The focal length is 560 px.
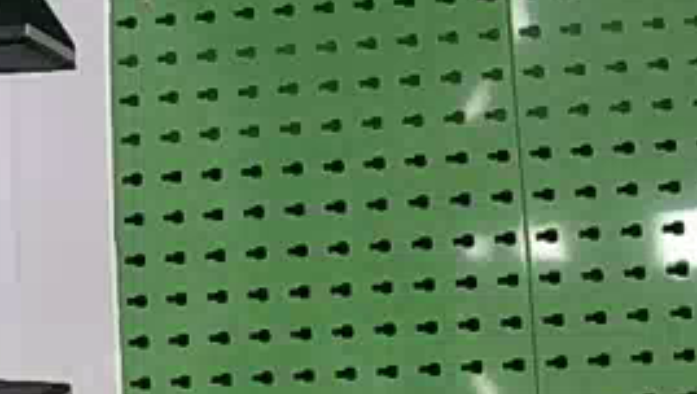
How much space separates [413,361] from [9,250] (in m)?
0.445

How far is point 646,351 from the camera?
0.666 m

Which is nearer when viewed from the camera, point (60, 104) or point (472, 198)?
point (60, 104)

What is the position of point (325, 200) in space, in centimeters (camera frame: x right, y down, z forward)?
(-2.9, 0.5, 67.8)

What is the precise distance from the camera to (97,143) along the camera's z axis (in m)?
0.645

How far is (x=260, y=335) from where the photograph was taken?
26.67 inches

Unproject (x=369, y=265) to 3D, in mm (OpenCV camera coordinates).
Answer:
(24, 83, 671)

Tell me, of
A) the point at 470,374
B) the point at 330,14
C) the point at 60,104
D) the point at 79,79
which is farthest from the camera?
the point at 330,14

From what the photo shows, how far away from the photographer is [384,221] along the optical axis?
0.677 m

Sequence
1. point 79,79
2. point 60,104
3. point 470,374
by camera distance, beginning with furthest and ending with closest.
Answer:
point 470,374
point 79,79
point 60,104

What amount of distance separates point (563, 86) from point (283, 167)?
35.3 centimetres

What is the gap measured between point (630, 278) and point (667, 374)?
119 mm

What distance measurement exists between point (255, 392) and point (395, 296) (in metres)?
0.203

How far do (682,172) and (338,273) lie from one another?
42.9cm

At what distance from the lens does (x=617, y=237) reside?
2.225ft

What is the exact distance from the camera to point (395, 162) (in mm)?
684

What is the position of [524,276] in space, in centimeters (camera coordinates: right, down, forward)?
(20.9, 9.5, 67.2)

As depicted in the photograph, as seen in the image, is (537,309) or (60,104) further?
(537,309)

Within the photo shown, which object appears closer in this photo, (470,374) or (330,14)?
(470,374)

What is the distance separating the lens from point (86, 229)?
60.2 centimetres

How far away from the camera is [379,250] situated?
2.273 feet

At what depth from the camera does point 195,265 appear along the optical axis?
2.191 feet

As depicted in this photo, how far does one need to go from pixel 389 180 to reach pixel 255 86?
7.95 inches
